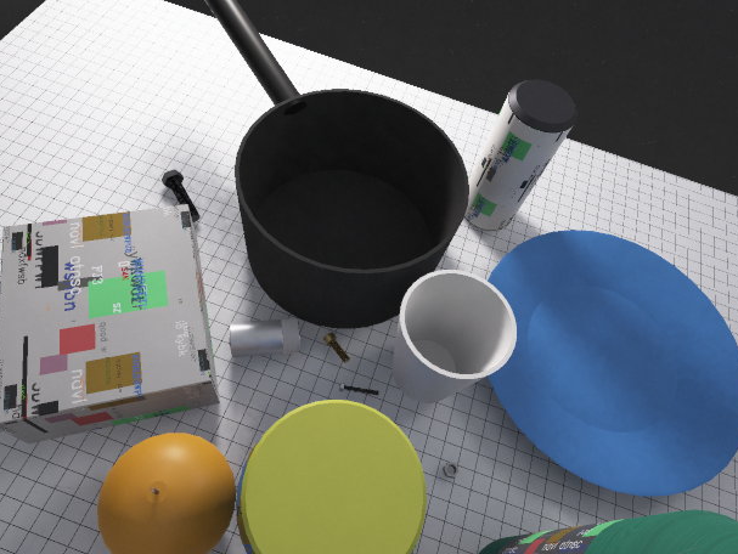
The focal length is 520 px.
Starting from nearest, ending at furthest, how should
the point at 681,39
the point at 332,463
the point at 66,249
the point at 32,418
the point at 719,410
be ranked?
the point at 332,463 → the point at 32,418 → the point at 66,249 → the point at 719,410 → the point at 681,39

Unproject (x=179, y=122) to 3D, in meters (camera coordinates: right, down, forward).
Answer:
(-0.182, -0.149, 0.502)

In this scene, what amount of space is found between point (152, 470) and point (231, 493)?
4.9cm

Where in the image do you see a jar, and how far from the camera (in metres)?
(331, 493), 0.220 metres

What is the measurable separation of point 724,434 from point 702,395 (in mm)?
34

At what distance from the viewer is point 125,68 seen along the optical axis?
527 millimetres

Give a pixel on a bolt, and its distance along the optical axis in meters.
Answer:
(179, 191), 0.449 meters

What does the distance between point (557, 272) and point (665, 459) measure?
0.552 feet

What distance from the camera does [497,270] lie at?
44.4 cm

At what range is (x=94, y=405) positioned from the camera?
12.49 inches

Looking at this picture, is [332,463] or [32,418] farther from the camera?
[32,418]

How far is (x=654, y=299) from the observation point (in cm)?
46.7

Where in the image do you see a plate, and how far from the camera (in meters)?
(619, 365), 0.435 meters

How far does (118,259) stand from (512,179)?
304mm

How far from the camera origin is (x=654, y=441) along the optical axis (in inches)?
15.84

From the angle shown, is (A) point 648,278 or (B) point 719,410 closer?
(B) point 719,410

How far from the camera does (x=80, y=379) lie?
0.323 metres

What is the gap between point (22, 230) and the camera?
36.7 cm

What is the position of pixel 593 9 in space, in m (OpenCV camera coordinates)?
(0.911, -1.086, 2.136)

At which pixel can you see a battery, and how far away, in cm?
(264,337), 38.2 cm

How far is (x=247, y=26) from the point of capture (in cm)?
42.0
